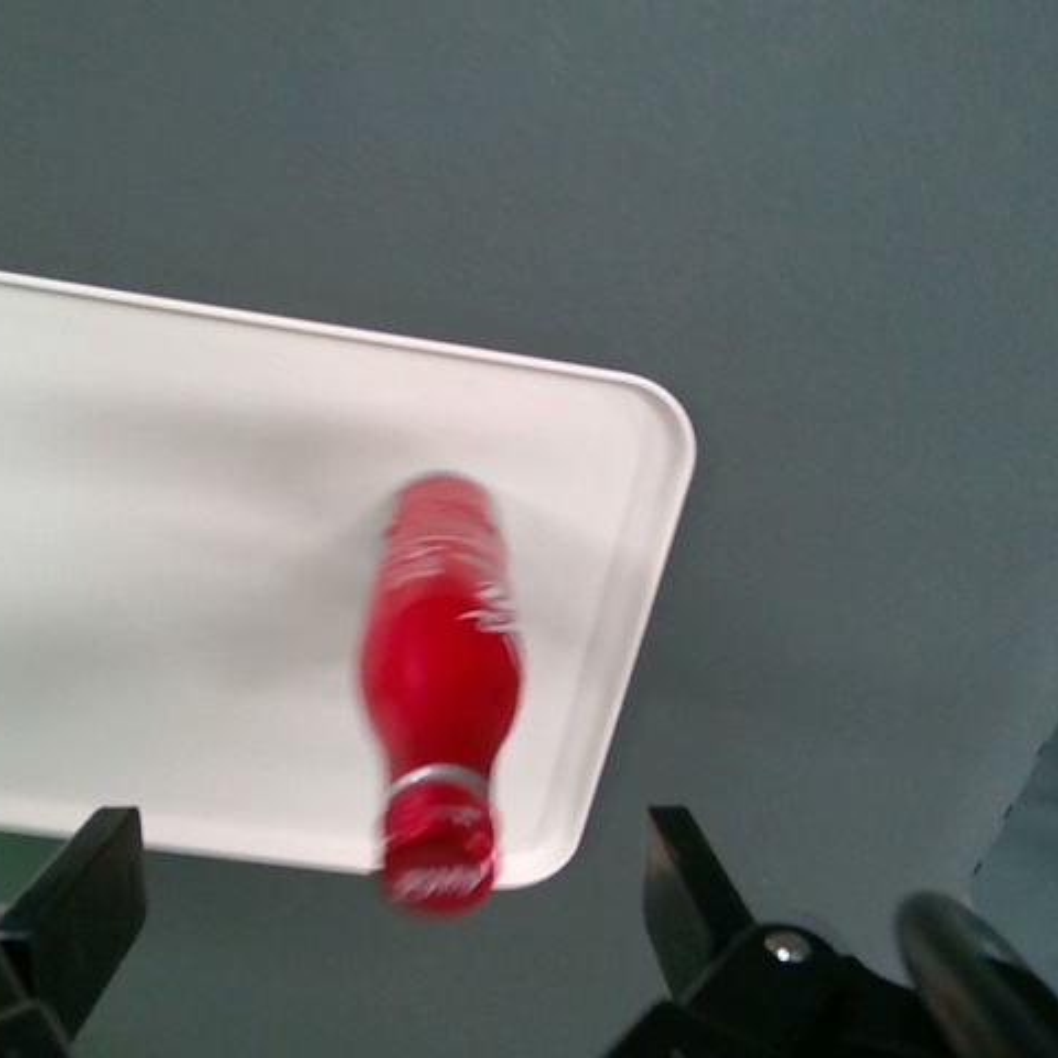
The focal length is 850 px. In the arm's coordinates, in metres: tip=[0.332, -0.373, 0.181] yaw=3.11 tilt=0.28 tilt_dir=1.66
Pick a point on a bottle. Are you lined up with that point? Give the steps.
Bottle: pixel (439, 640)
Where the gripper would land: (391, 595)
Gap right in the picture ~ 0.012 m
Gap up in the picture ~ -0.004 m
Picture right, in the arm's axes = (cos(yaw), sin(yaw)) = (cos(3.11), sin(3.11)) = (-1.000, 0.032)
Picture up, in the arm's axes = (-sin(yaw), cos(yaw)) = (-0.032, -1.000)
Move = gap right * picture right + gap up * picture up = 0.012 * (-1.000, 0.032) + (-0.004) * (-0.032, -1.000) = (-0.012, 0.004) m
Goal = tip + move = (0.332, -0.373) + (-0.012, 0.004) = (0.320, -0.369) m
Distance to move = sqrt((-0.012)**2 + 0.004**2) = 0.013 m
Lined up (within 0.02 m)? 0.013 < 0.02, so yes
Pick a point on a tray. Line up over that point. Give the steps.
Tray: pixel (56, 554)
Where the gripper would land: (391, 595)
Gap right in the picture ~ -0.134 m
Gap up in the picture ~ -0.026 m, after correcting for the viewing angle (in raw pixels, the point is above the landing spot)
Picture right, in the arm's axes = (cos(yaw), sin(yaw)) = (cos(3.11), sin(3.11)) = (-1.000, 0.032)
Picture up, in the arm's axes = (-sin(yaw), cos(yaw)) = (-0.032, -1.000)
Move = gap right * picture right + gap up * picture up = -0.134 * (-1.000, 0.032) + (-0.026) * (-0.032, -1.000) = (0.135, 0.022) m
Goal = tip + move = (0.332, -0.373) + (0.135, 0.022) = (0.467, -0.351) m
Distance to move = sqrt(0.135**2 + 0.022**2) = 0.137 m
Already lined up (within 0.02 m)? 0.137 >= 0.02, so no
